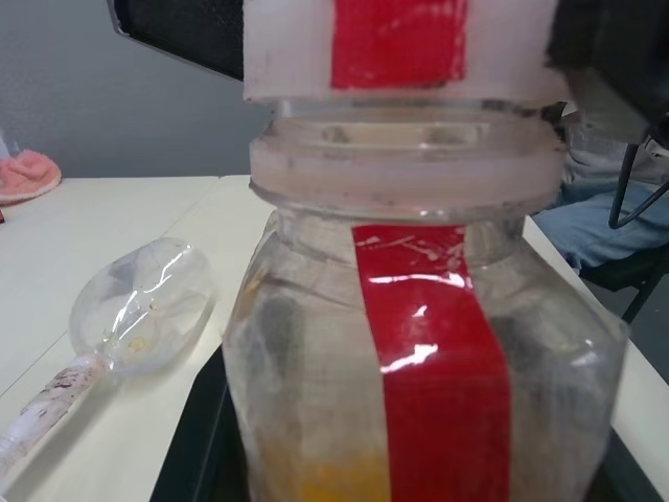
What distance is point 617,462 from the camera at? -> 64 mm
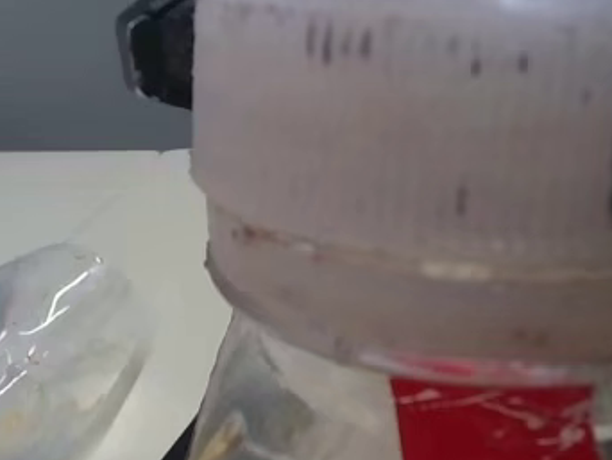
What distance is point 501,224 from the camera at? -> 59 mm
